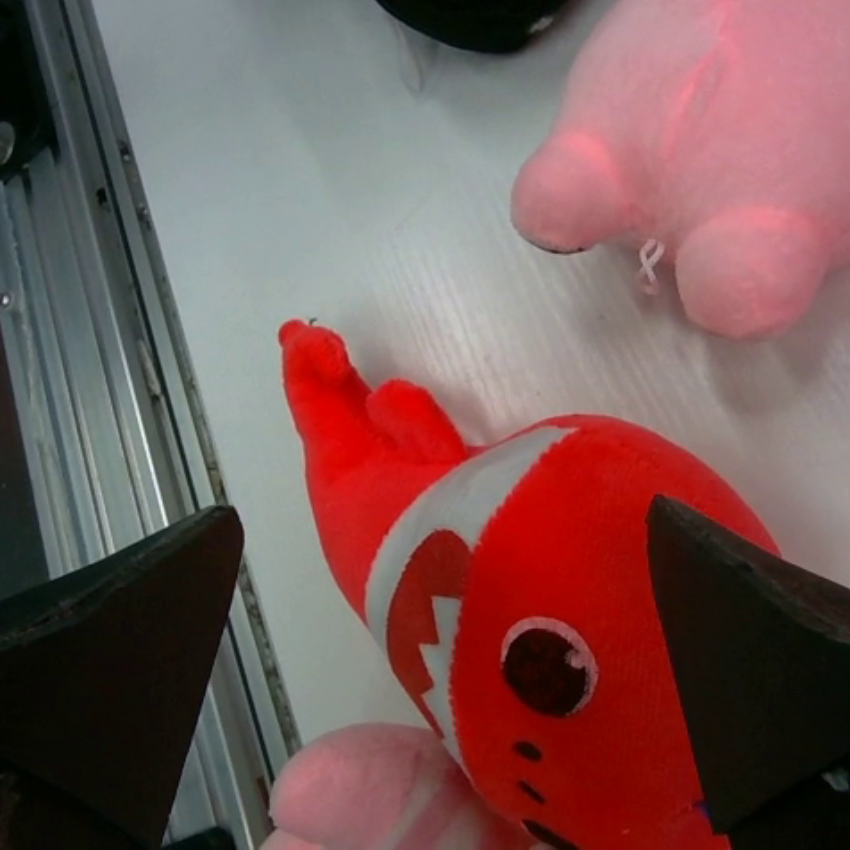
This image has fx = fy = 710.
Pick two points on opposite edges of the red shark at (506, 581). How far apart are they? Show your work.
Actual size ≈ 9.4 cm
Endpoints: (453, 754), (557, 418)
Apparent size = √((557 - 453)² + (754 - 418)²) = 352 px
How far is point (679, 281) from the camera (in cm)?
20.0
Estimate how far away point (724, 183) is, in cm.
18.4
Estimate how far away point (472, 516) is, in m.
0.179
